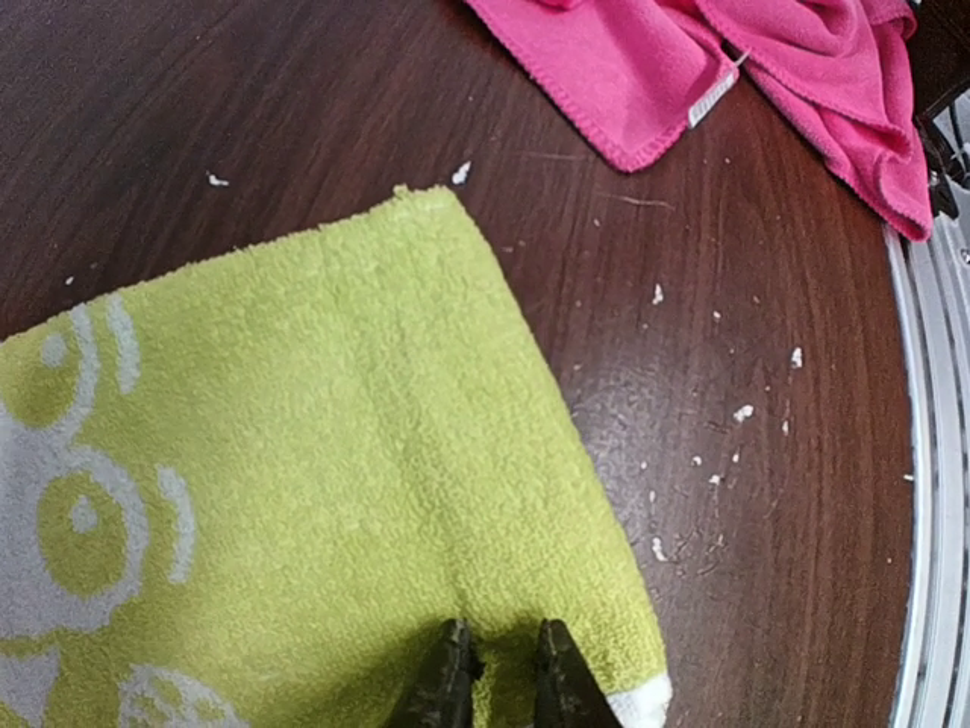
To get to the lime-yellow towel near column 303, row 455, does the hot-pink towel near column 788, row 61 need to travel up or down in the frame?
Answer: down
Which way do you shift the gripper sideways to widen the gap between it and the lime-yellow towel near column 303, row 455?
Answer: right
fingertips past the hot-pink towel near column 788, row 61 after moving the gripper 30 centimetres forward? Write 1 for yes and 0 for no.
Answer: 1
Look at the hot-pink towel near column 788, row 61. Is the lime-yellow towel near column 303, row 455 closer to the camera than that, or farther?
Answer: closer
